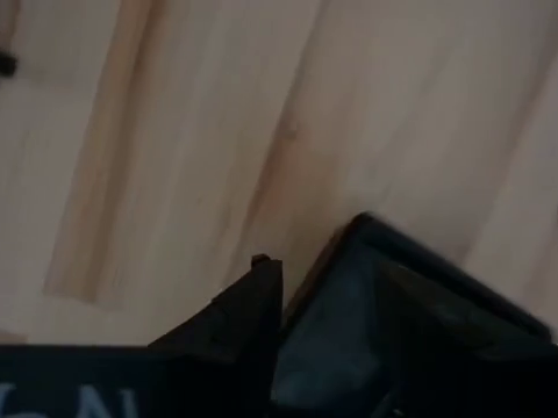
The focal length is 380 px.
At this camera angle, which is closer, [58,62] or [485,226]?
[58,62]

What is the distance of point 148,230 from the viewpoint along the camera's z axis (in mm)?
194

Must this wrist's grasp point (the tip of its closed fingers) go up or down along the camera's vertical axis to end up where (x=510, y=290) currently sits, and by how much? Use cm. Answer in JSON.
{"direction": "down", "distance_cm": 3.0}

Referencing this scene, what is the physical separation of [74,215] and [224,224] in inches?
2.87

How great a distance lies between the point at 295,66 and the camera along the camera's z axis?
0.590ft

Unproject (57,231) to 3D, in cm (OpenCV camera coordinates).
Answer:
(-10.9, 1.1, 19.1)

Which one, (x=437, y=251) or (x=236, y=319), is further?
(x=437, y=251)

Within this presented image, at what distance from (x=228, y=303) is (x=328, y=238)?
0.13m

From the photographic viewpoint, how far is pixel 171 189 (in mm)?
190

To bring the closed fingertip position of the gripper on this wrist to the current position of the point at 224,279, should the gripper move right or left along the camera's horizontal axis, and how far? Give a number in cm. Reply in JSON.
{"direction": "left", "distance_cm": 4.5}

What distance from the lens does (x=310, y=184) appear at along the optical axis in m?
0.20

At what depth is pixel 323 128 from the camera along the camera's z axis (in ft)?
0.62

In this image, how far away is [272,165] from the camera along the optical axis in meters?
0.19

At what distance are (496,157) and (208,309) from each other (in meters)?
0.19

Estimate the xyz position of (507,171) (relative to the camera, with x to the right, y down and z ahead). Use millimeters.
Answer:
(127, -21, 202)

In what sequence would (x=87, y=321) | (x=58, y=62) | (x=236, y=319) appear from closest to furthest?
(x=236, y=319) → (x=58, y=62) → (x=87, y=321)

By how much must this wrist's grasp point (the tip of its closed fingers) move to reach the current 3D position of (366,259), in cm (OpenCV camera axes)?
(1.9, 0.0, 3.9)

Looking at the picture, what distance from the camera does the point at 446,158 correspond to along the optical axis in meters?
0.20

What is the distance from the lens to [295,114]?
185 mm

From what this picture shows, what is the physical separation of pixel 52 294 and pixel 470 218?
8.99 inches

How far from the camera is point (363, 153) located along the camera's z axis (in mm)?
193

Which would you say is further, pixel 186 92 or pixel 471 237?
pixel 471 237

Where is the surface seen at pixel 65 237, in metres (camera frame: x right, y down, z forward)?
(-0.106, 0.014, 0.192)

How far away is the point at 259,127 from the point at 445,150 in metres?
0.10

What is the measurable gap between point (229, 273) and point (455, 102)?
0.15m

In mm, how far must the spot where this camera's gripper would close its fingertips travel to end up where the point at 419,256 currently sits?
57

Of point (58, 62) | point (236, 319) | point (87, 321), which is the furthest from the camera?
point (87, 321)
